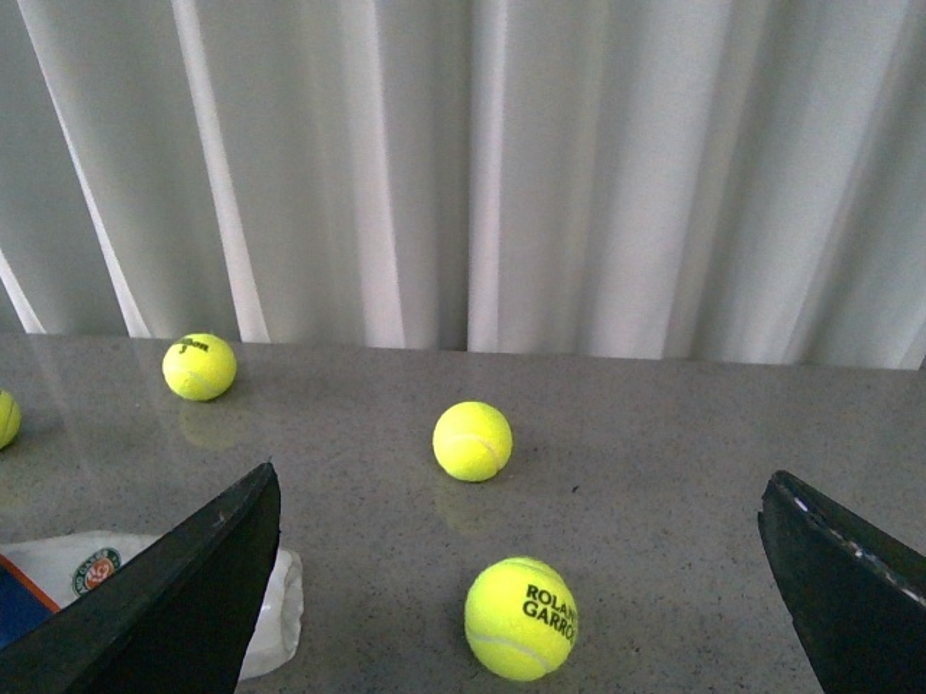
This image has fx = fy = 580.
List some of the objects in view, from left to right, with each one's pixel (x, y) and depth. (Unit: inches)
- yellow tennis ball: [10, 418]; 21.0 in
- white plastic bag: [64, 568]; 14.3 in
- yellow tennis ball: [198, 366]; 22.6 in
- yellow tennis ball: [472, 441]; 18.6 in
- yellow tennis ball: [521, 619]; 12.5 in

